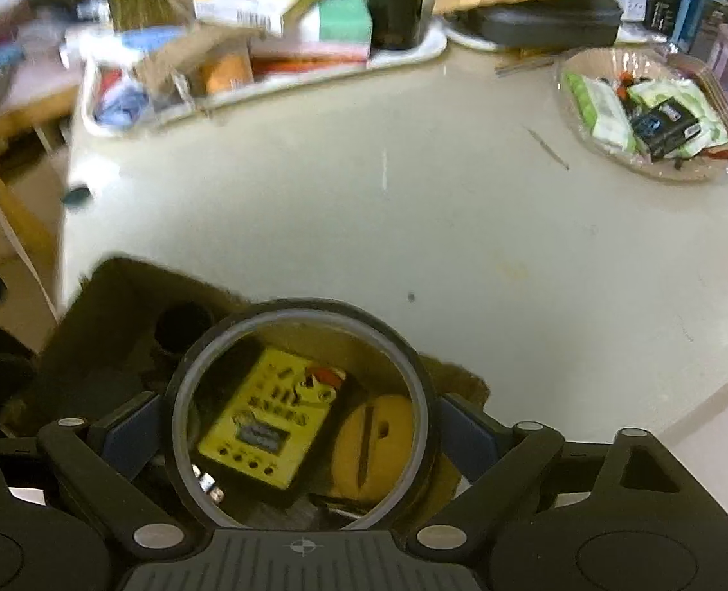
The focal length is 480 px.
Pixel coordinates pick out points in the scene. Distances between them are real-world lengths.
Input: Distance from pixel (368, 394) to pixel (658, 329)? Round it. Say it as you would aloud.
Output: twenty-four centimetres
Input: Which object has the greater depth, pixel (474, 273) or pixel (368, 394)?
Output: pixel (474, 273)
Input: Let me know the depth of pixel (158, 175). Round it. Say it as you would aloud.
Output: forty-one centimetres
